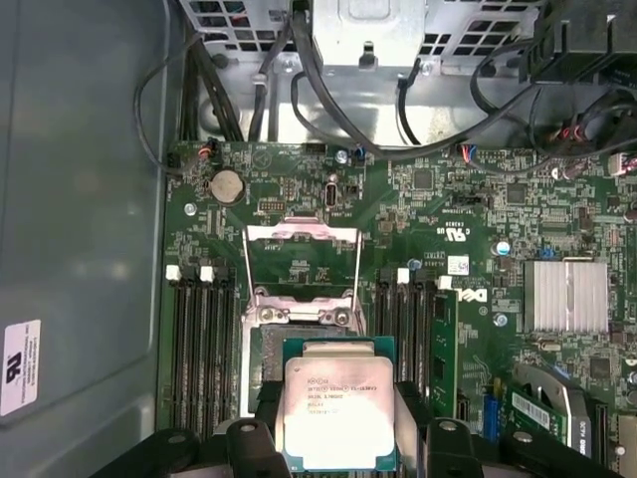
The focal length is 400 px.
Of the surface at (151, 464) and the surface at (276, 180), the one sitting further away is the surface at (276, 180).
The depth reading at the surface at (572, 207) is 24 cm.
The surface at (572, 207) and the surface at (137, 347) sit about 27 cm from each other.
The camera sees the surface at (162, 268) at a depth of 25 cm.
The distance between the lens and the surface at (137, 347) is 22 cm.
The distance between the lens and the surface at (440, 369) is 22 cm.
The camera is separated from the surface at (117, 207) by 20 cm.
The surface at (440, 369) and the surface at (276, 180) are 15 cm apart.
